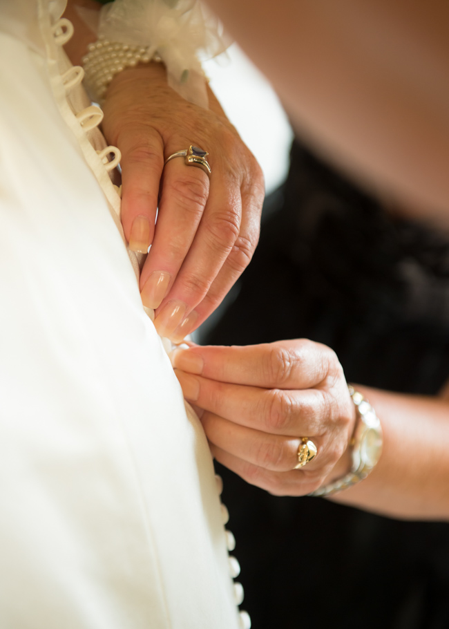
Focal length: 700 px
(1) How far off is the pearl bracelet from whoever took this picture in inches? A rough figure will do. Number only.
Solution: 18
